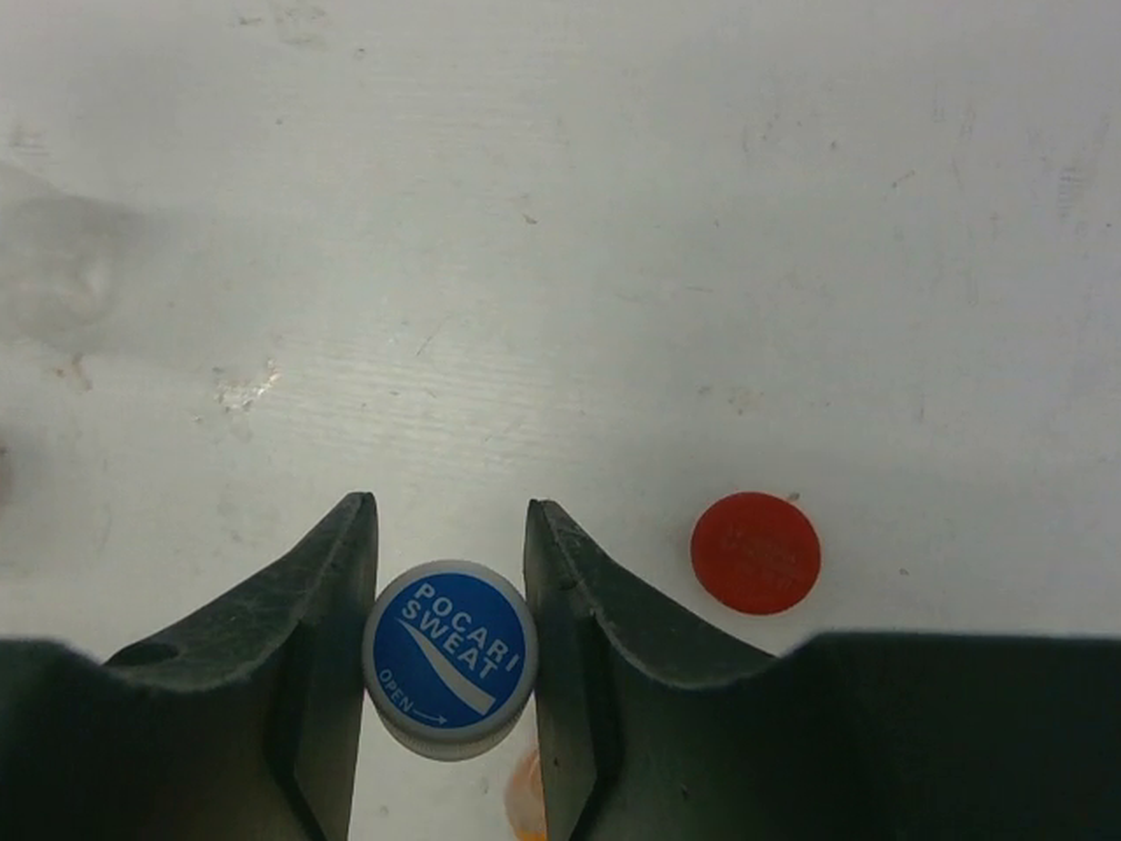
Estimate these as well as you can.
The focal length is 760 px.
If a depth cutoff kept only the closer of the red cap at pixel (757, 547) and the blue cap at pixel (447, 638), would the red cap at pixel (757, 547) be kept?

no

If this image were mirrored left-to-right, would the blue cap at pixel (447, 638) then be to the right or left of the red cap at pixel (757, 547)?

right

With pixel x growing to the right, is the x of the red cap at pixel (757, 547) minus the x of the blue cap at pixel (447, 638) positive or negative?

positive

